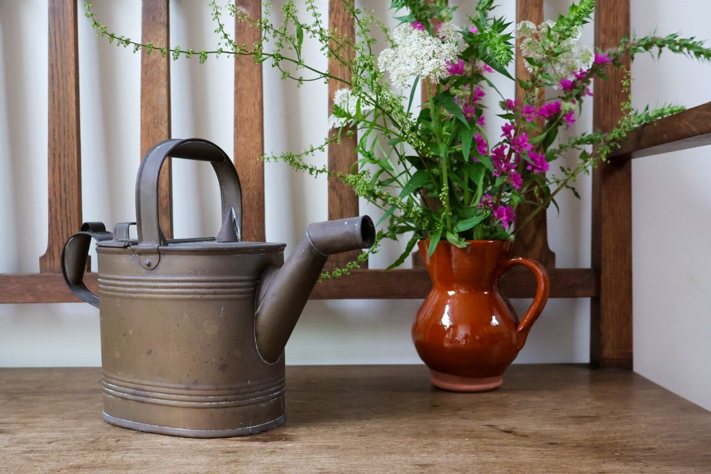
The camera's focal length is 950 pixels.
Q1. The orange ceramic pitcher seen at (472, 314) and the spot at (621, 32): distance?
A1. approximately 0.486 m

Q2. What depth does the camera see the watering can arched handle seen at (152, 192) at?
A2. approximately 1.067 m

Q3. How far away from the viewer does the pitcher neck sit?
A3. approximately 1.205 m

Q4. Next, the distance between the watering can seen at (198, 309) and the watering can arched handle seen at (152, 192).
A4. approximately 0.141 m

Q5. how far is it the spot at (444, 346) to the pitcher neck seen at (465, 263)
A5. approximately 0.110 m

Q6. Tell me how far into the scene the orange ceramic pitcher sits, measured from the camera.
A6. approximately 1.207 m

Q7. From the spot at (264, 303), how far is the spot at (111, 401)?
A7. approximately 0.225 m

